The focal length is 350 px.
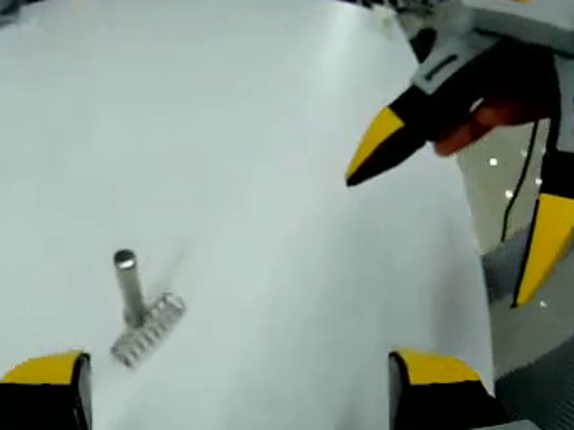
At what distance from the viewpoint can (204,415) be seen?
163 mm

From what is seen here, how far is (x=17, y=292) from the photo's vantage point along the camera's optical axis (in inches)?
7.04

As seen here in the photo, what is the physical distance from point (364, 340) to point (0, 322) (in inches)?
9.19

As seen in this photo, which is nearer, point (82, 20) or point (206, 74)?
point (206, 74)

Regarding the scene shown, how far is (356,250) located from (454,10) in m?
1.111

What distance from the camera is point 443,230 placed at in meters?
0.316

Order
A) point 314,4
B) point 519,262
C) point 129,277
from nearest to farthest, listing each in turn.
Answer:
point 129,277
point 519,262
point 314,4

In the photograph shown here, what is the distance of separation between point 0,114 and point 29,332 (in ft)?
1.016

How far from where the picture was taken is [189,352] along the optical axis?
0.616 feet

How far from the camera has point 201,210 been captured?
272 millimetres

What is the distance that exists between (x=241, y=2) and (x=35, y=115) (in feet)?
2.714

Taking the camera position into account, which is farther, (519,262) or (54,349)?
(519,262)

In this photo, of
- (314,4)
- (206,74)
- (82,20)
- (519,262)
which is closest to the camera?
(519,262)

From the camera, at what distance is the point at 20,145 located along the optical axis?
11.02 inches

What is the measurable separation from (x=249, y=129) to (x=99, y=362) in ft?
0.926

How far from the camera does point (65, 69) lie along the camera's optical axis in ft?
1.380

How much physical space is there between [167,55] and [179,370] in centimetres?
49.1

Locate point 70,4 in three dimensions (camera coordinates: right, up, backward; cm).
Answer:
(-61.9, 62.5, -76.6)

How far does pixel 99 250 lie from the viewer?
221mm

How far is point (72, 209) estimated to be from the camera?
24.1cm

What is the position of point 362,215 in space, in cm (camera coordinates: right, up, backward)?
(6.7, -0.1, -30.8)

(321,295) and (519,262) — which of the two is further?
(519,262)

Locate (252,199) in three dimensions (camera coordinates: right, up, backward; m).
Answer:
(-0.028, 0.013, -0.295)
